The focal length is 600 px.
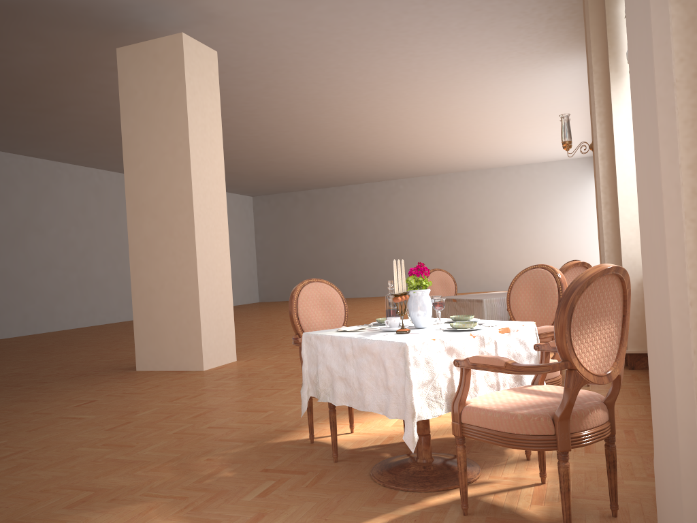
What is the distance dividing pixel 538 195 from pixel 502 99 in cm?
843

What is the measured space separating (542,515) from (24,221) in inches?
544

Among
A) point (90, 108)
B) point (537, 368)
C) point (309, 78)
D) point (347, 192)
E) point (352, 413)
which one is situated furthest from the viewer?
point (347, 192)

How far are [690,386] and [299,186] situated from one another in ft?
66.0

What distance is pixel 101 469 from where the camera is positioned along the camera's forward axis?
3183mm

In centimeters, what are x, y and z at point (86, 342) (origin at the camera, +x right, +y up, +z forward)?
(-458, -130, 1057)

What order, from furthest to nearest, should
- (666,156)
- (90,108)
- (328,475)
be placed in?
1. (90,108)
2. (328,475)
3. (666,156)

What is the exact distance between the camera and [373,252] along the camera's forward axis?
21163 millimetres

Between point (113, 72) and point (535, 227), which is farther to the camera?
point (535, 227)

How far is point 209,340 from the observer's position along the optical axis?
655 centimetres

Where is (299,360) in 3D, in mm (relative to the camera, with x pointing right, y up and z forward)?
(-551, -1023, 6736)

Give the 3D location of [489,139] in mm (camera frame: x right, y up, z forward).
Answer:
(3504, 3213, 14974)

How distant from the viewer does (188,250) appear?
6.46 metres

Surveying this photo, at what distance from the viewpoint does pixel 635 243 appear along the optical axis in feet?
16.2

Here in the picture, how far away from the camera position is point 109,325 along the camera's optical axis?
48.3ft

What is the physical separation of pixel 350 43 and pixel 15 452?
6406mm

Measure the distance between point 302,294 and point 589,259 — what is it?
17.0 m

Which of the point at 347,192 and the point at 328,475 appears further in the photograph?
the point at 347,192

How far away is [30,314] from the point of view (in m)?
13.4

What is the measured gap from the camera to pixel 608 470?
2205 mm

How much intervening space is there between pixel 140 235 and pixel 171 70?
182 centimetres

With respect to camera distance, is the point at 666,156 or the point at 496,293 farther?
the point at 496,293

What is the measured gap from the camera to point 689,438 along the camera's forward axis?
45.7 inches
